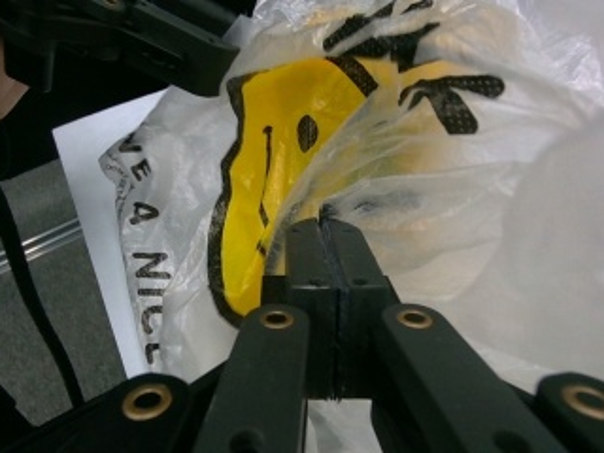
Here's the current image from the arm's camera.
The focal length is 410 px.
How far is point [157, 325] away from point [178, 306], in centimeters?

1.4 centimeters

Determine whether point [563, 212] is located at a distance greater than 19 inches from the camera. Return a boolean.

false

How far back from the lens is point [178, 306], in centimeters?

19.9 centimeters

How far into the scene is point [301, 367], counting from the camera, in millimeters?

61 millimeters

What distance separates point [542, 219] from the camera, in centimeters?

23.4 centimeters

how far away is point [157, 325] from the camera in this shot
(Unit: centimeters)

19.8 centimeters

